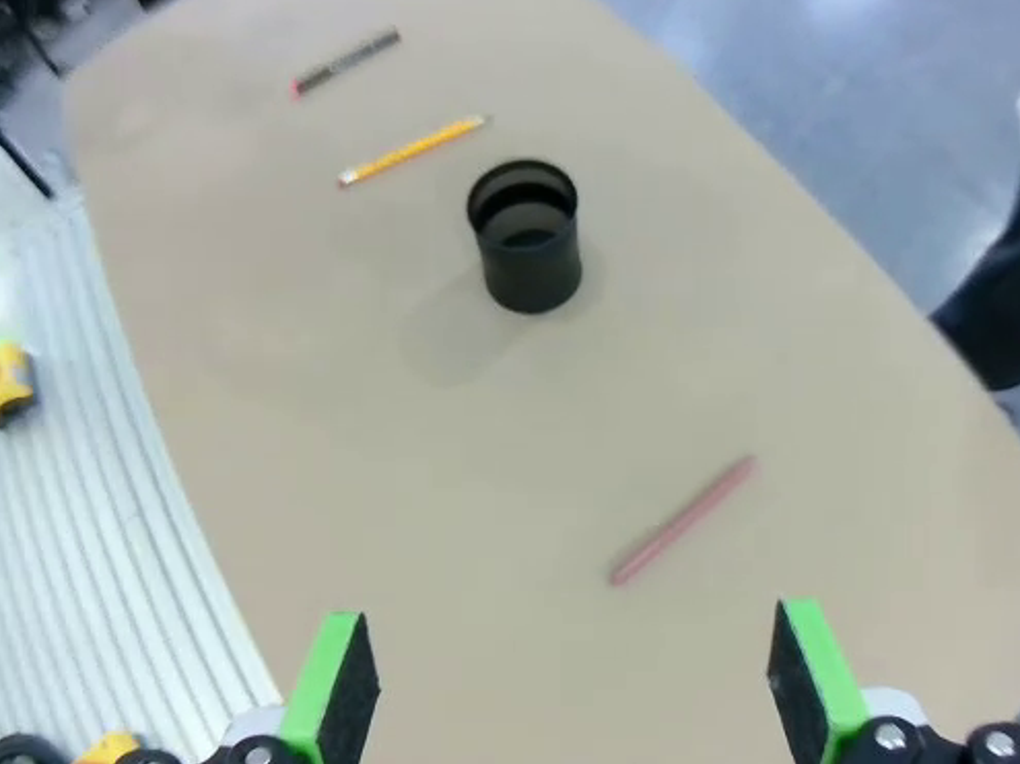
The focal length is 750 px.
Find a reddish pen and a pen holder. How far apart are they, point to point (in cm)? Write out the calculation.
Reddish pen: at (740, 470), depth ≈ 54.9 cm
Pen holder: at (526, 198), depth ≈ 57.7 cm
Difference in the image plane ≈ 26.8 cm
Depth difference = 57.7 − 54.9 = 2.8 cm
Distance = √(difference in the image plane² + depth difference²) = √(26.8² + 2.8²) = 26.9 cm
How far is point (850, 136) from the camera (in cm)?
179.9
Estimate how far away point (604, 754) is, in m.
0.49
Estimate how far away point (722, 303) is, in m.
0.60
